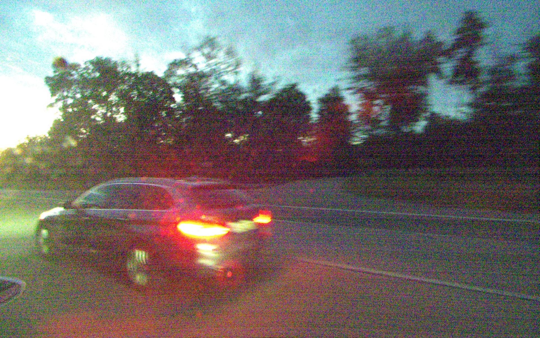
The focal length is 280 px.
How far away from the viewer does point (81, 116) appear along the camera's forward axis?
2518 inches

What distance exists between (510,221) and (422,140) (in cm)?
5415

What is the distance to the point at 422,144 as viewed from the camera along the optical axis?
54051 millimetres

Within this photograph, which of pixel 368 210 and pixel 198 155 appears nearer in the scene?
pixel 368 210

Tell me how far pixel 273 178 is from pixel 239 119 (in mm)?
10383

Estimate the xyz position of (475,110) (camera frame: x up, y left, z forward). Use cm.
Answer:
(928, -3108, 4186)

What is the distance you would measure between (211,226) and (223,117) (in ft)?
143

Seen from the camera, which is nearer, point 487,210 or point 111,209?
point 111,209

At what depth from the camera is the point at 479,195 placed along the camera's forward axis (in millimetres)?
15477

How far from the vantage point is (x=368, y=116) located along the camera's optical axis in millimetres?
79839

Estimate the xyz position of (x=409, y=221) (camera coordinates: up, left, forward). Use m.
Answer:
(-1.59, -4.89, 9.70)

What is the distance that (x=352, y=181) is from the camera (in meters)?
25.4

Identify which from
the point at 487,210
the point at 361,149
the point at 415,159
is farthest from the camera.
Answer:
the point at 361,149

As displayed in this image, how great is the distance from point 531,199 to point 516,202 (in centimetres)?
59

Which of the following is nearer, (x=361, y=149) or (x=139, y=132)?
(x=139, y=132)

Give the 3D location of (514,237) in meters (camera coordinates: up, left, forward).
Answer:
(-1.56, -6.24, 7.07)

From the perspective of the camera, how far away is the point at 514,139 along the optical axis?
3878 cm

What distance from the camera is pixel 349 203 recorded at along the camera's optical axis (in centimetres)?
1608

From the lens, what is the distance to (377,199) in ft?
57.8

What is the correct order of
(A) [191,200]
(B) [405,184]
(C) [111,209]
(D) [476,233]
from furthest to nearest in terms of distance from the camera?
(B) [405,184]
(D) [476,233]
(C) [111,209]
(A) [191,200]

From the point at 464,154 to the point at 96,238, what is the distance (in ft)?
187

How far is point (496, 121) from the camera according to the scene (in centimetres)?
4178

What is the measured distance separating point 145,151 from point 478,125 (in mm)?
54098
